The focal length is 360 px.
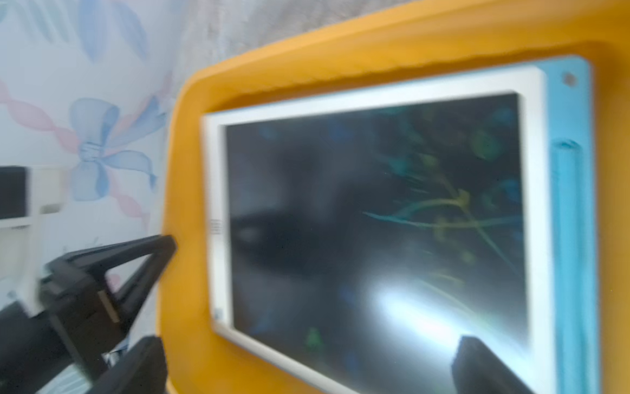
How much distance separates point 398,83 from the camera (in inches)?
8.04

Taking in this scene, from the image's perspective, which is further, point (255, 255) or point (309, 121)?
point (255, 255)

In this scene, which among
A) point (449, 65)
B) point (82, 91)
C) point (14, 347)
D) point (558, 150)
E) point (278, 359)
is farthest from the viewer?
point (82, 91)

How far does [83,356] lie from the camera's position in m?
0.259

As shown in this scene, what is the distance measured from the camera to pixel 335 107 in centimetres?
23.5

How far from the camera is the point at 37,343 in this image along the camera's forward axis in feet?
0.830

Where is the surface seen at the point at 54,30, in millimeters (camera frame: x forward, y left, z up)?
(450, 336, 201)

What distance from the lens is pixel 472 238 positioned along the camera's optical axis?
0.625 ft

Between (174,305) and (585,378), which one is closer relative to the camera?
(585,378)

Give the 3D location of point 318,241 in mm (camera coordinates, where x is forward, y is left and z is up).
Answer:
(261, -2, -27)

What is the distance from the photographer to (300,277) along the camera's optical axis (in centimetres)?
27.7

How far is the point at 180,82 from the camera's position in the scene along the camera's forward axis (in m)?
0.514

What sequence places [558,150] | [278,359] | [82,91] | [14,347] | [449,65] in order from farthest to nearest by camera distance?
[82,91], [278,359], [14,347], [449,65], [558,150]

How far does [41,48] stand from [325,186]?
0.440 meters

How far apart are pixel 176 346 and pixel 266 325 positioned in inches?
3.61

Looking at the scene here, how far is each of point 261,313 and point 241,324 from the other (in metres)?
0.030

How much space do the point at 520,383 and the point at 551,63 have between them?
0.442 feet

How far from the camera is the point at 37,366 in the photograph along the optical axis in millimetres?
253

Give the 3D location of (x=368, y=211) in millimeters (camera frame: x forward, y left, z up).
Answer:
(231, -33, -7)

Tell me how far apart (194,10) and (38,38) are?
195mm

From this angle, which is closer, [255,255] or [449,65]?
[449,65]

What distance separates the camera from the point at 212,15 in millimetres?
439

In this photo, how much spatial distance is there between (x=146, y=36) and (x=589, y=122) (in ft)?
1.809
